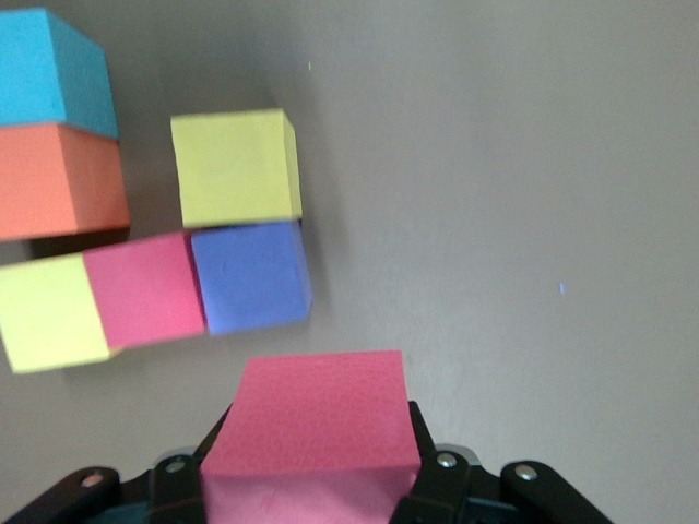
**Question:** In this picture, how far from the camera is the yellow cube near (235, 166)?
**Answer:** 23.5 centimeters

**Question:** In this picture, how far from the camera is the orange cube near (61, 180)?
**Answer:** 23.0 centimeters

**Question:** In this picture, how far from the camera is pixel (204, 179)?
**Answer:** 23.5 centimeters

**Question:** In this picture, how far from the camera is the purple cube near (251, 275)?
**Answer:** 24.7 centimeters

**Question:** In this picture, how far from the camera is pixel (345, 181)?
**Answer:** 29.8 centimeters

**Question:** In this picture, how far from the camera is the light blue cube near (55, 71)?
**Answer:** 22.6 centimeters

